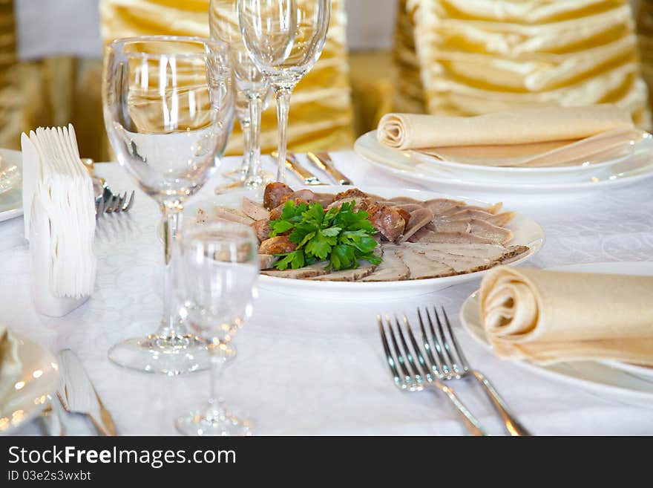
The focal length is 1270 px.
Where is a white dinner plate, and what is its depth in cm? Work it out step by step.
Pixel: (375, 289)
Opposite edges: (159, 235), (533, 253)
Size in the image = √((533 - 159)² + (253 - 235)²) = 374 px
Actual size ≈ 24.3 cm
Distance from the camera = focal length × actual size / size in the image = 1270 × 24.3 / 374 = 82.5 cm
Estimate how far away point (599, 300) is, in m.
0.71
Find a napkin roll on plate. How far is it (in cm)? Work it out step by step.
Pixel: (516, 136)
Opposite edges: (378, 136), (648, 136)
Size in the image = 648 - 378 = 270 px
Actual size ≈ 24.3 cm
Distance from the camera = focal length × actual size / size in the image = 1270 × 24.3 / 270 = 114.3 cm
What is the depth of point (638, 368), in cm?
69.7
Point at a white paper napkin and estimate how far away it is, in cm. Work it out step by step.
Pixel: (59, 209)
Opposite edges: (47, 129), (73, 297)
Size in the image = √((73 - 47)² + (297 - 129)²) = 170 px
Actual size ≈ 10.6 cm
Distance from the camera = focal length × actual size / size in the image = 1270 × 10.6 / 170 = 79.2 cm
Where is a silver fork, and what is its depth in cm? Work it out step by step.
Pixel: (464, 369)
Opposite edges: (418, 310), (521, 434)
Size in the image = √((521 - 418)² + (434 - 310)²) = 161 px
Actual size ≈ 9.3 cm
Distance from the camera = focal length × actual size / size in the image = 1270 × 9.3 / 161 = 73.4 cm
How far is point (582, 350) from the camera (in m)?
0.70
